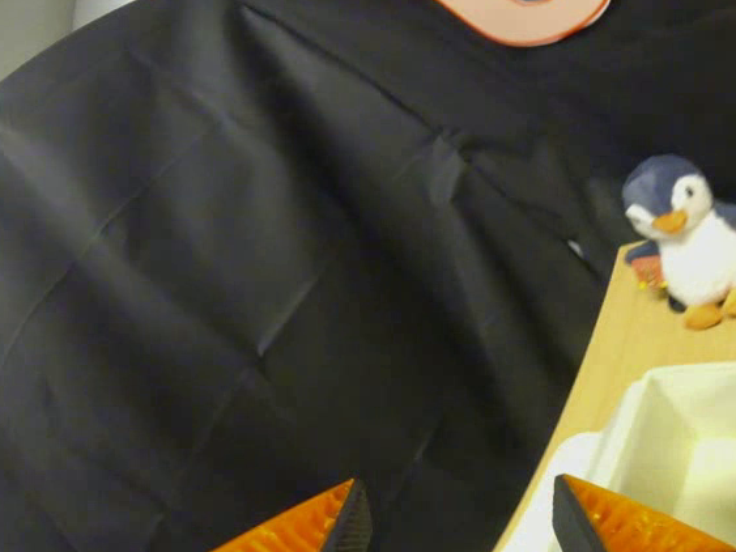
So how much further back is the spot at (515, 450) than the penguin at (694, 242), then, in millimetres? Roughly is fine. Approx. 492 millimetres.
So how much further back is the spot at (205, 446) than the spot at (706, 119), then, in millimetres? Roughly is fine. Approx. 192 millimetres.
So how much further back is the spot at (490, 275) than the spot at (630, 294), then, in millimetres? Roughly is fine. Approx. 391 millimetres.
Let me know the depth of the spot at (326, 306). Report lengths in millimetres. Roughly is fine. Approx. 839 millimetres.
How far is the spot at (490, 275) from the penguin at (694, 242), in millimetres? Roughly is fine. Approx. 543 millimetres.
